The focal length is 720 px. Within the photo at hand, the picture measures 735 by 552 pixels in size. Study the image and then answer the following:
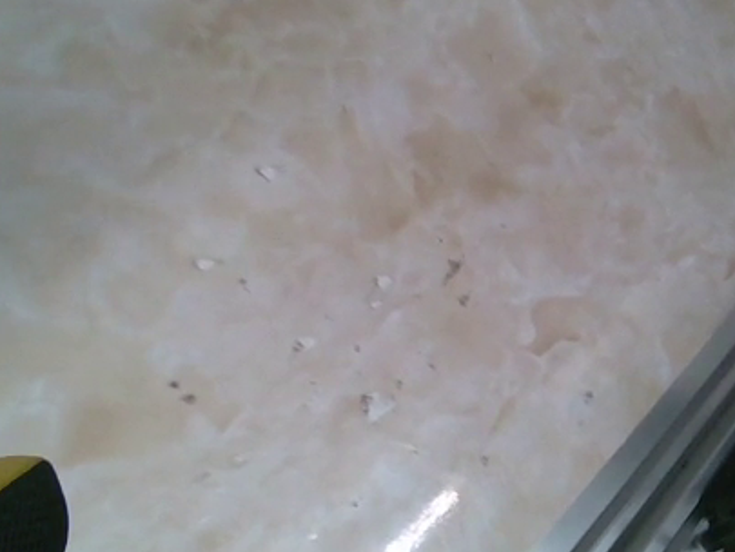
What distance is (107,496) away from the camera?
0.272m

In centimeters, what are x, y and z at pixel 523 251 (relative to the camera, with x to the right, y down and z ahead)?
(8.2, -1.3, 37.3)

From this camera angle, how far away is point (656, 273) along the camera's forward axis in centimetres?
40.9

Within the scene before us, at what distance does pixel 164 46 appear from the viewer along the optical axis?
0.316 meters

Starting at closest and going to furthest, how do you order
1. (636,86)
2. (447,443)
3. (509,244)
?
1. (447,443)
2. (509,244)
3. (636,86)

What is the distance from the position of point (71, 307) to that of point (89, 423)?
4.4cm

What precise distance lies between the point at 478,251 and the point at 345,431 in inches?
4.46

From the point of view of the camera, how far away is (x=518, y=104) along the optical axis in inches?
15.48

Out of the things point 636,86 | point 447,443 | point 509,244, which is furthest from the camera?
point 636,86

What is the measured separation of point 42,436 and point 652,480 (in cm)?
29.5

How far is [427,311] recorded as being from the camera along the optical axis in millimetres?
342

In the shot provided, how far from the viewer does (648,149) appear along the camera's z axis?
16.88 inches

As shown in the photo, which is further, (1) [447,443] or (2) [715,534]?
(2) [715,534]

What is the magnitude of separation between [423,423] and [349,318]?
59 mm

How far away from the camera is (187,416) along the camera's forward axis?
289mm

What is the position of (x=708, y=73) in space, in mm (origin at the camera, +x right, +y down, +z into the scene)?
(235, -139, 469)

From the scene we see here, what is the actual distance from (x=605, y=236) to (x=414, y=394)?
0.501ft

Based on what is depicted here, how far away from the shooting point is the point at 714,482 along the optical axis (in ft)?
1.290

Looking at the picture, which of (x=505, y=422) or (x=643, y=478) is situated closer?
(x=505, y=422)

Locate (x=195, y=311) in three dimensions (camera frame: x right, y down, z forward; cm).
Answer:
(-7.0, 1.4, 29.9)

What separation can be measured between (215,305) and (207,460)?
6.1 centimetres

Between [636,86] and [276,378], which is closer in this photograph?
[276,378]

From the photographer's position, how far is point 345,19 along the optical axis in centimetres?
35.8
